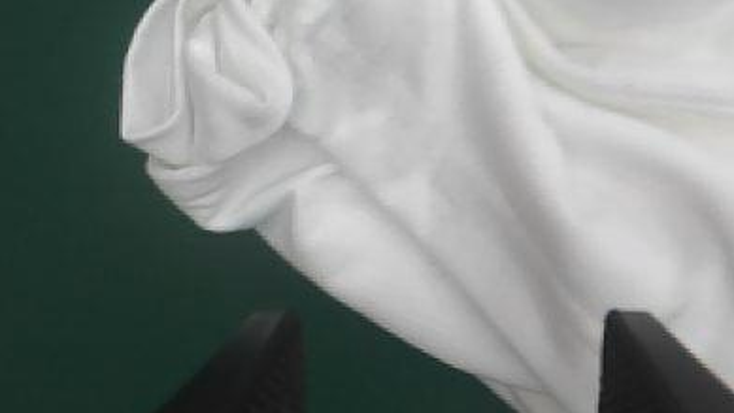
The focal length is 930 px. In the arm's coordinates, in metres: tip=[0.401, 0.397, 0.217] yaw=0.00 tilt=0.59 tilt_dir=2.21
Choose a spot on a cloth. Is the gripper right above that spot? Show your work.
Cloth: at (623, 46)
Spot straight below the gripper: (588, 320)
Error right in the picture ≈ 0.007 m
Error up in the picture ≈ 0.061 m
Picture right, in the arm's axes = (cos(yaw), sin(yaw)) = (cos(0.00), sin(0.00)) = (1.000, 0.000)
Picture up, in the arm's axes = (-sin(yaw), cos(yaw)) = (0.000, 1.000)
Move = error right × picture right + error up × picture up = 0.007 × (1.000, 0.000) + 0.061 × (0.000, 1.000) = (0.007, 0.061) m
Target = tip + move = (0.401, 0.397) + (0.007, 0.061) = (0.408, 0.458) m
Distance to move = √(0.007² + 0.061²) = 0.061 m
Lined up (within 0.02 m)? 0.061 ≥ 0.02, so no
